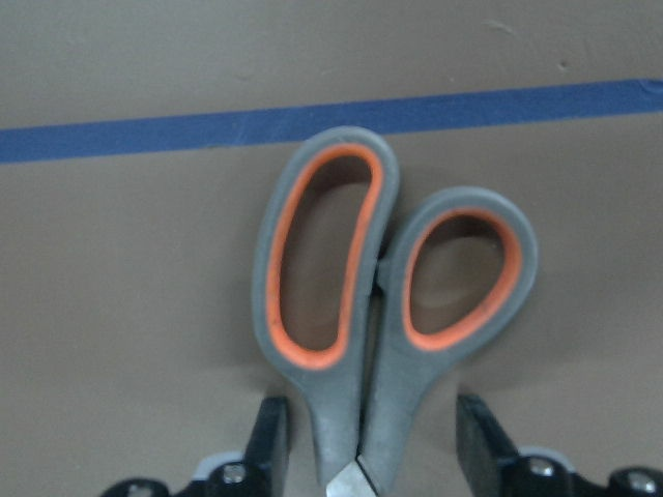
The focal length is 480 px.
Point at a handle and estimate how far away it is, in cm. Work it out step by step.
Position in the image: (327, 375)
Endpoints: (252, 292), (366, 310)
Span in pixels = √((366 − 252)² + (310 − 292)²) = 115 px
Physical span ≈ 3.5 cm
Depth = focal length × physical span / span in pixels = 480 × 3.5 / 115 = 14.6 cm
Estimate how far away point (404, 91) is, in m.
0.140
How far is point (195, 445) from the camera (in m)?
0.151
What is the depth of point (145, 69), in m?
0.140
